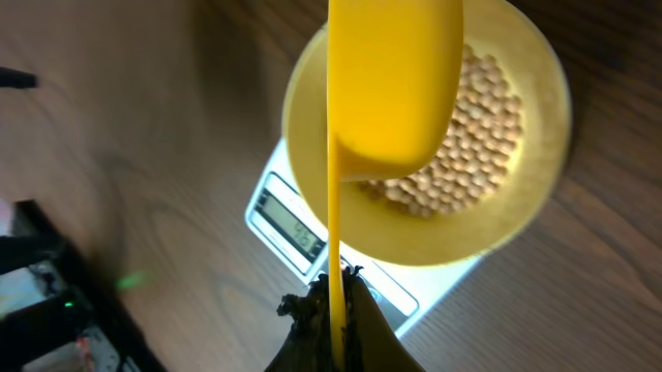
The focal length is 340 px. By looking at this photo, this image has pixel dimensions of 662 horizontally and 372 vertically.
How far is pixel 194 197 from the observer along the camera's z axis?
0.330 m

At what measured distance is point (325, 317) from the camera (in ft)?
0.242

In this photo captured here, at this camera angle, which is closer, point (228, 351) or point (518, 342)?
point (518, 342)

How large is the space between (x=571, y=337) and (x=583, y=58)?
0.514 ft

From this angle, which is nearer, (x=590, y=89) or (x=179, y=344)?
(x=590, y=89)

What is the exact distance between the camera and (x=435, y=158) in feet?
0.560

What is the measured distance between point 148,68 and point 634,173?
0.394 meters

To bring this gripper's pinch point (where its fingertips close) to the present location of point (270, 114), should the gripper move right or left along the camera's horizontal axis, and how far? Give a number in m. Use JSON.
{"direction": "left", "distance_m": 0.046}

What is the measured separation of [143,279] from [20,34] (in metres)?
0.376

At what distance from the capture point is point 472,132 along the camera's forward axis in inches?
6.38

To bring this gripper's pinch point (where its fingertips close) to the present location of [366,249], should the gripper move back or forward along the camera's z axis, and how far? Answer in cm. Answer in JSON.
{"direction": "forward", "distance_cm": 6.4}

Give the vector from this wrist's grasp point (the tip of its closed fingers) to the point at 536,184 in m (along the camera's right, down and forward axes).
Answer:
(0.080, -0.035, 0.032)

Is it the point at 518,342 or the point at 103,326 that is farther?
the point at 103,326

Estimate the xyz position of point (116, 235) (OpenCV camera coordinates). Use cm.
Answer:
(-25.9, 6.2, 40.8)

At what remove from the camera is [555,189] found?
0.187 m

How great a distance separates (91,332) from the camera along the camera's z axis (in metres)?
0.414

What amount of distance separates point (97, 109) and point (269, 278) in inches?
11.49

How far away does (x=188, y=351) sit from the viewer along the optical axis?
0.370 meters

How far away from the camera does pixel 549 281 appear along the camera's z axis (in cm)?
19.5

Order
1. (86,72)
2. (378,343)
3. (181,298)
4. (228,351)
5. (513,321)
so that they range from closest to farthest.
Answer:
(378,343) → (513,321) → (228,351) → (181,298) → (86,72)

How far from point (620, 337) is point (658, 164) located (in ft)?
0.313

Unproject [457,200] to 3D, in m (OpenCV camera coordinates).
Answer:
(0.066, 0.008, 0.171)

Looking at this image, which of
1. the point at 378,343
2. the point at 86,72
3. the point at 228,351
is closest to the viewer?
the point at 378,343

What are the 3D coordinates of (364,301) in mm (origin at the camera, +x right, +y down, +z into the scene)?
(8, 26, 73)

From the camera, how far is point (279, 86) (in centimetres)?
26.5

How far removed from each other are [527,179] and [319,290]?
4.05 inches

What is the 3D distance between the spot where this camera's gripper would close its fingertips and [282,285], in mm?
208
